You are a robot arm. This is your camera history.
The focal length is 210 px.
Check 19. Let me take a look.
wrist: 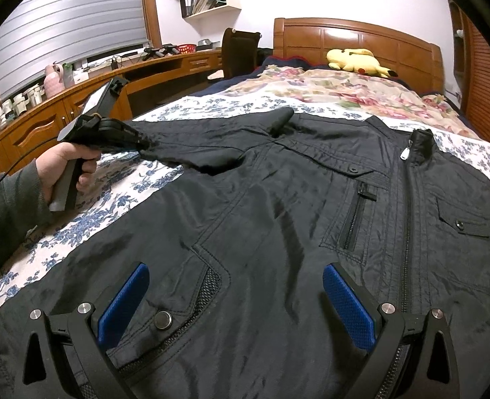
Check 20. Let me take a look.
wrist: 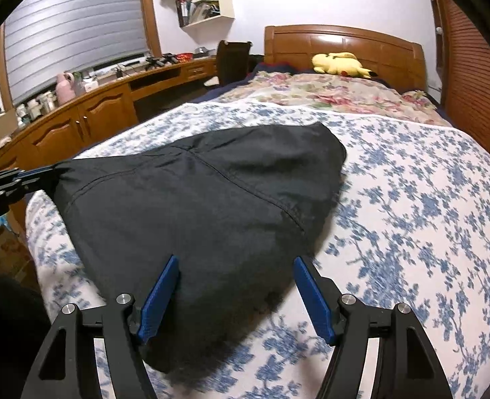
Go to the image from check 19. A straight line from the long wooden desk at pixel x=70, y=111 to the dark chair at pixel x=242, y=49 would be 1062 millimetres long.
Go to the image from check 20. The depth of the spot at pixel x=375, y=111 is 551 millimetres.
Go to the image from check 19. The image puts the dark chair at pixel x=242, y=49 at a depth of 1079 millimetres.
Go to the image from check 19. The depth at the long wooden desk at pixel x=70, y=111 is 675 millimetres.
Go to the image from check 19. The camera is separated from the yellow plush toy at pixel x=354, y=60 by 1026 millimetres.
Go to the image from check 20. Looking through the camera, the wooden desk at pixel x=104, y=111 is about 922 millimetres away.
